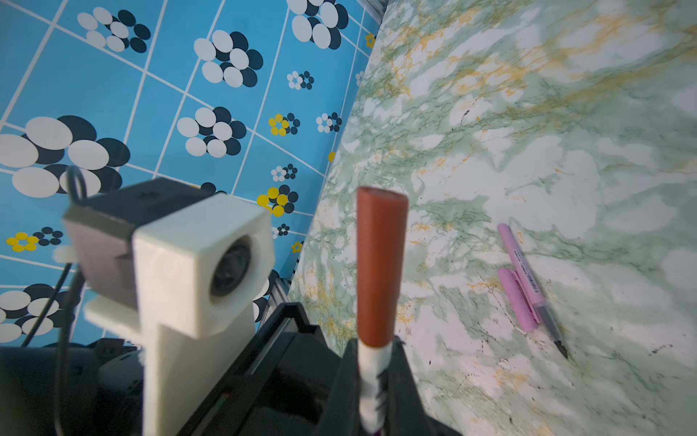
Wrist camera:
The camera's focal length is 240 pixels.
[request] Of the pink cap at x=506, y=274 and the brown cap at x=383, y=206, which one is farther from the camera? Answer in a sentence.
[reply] The pink cap sits farther back.
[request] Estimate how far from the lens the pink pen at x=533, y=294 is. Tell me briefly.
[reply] Maybe 9.0 inches.
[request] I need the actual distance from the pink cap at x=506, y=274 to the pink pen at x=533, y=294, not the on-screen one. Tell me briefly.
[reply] Approximately 1.1 inches.
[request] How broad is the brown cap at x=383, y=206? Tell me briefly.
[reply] 0.4 inches wide.
